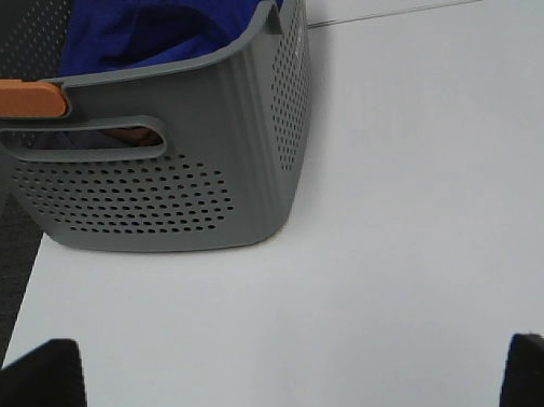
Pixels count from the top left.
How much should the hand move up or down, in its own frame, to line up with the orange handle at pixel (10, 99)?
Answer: 3.3 centimetres up
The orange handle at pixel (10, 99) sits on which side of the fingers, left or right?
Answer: left
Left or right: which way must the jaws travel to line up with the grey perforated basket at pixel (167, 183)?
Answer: left
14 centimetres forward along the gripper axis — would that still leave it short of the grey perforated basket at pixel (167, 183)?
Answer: yes
